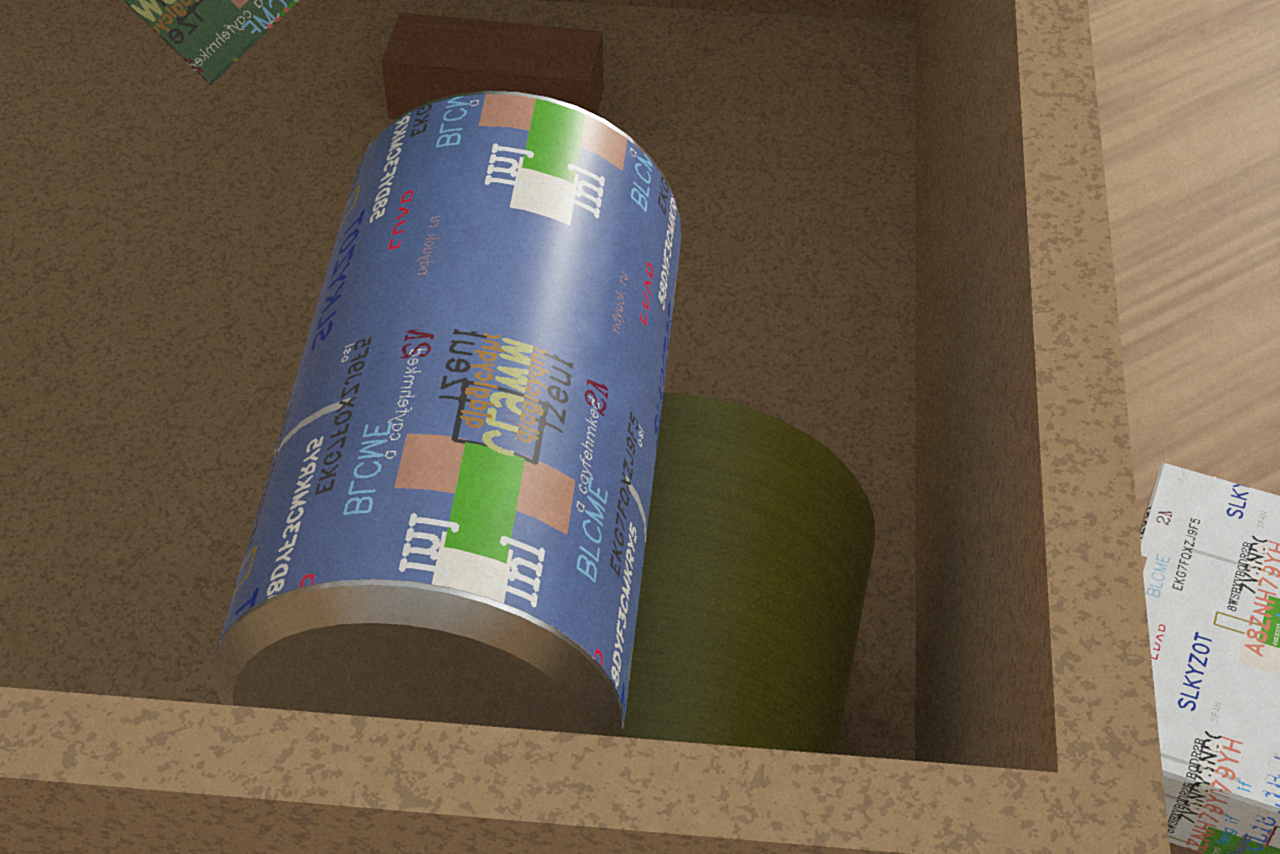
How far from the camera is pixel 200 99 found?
0.581 metres

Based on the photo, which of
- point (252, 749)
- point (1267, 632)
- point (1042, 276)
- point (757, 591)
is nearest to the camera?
point (252, 749)

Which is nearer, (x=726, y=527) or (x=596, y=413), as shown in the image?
(x=596, y=413)

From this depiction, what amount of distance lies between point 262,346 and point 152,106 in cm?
11.1

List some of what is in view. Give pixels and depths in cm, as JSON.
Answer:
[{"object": "can", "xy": [469, 432], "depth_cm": 29.8}]

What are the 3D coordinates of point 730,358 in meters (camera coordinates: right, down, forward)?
(0.024, -0.018, 0.509)

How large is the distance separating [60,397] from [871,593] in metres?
0.219

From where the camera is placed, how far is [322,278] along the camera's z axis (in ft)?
1.737

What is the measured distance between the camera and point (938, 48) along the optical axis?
1.656 ft

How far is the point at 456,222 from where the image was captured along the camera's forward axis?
32.9 centimetres

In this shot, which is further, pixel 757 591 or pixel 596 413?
pixel 757 591

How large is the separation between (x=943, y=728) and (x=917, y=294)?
0.175m

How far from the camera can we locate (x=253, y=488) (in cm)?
48.0

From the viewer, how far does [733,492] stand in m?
0.370

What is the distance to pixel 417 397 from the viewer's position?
302 mm

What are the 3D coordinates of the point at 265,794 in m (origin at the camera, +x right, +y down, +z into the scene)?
(-0.046, 0.045, 0.233)

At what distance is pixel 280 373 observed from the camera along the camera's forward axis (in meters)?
0.506

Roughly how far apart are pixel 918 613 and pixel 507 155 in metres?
0.166
